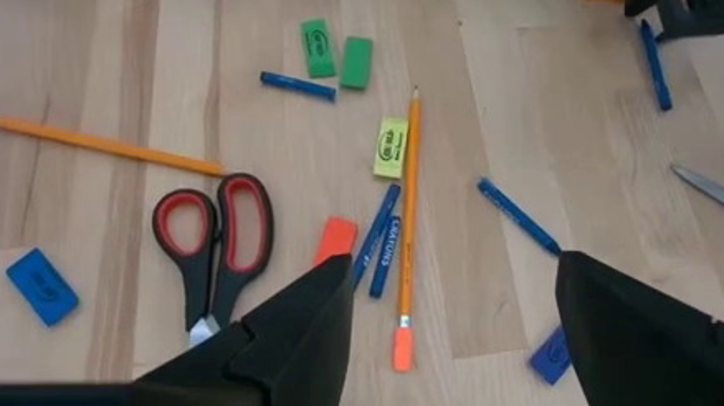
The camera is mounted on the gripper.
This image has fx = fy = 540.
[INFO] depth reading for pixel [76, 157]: 37.3 centimeters
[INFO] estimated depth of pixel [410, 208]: 35.6 centimeters
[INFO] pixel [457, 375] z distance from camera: 32.1 centimeters
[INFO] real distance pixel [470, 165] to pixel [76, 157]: 26.8 centimeters
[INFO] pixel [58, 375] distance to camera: 32.0 centimeters
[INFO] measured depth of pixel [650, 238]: 35.5 centimeters
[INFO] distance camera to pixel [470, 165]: 37.4 centimeters
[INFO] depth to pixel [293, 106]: 39.1 centimeters
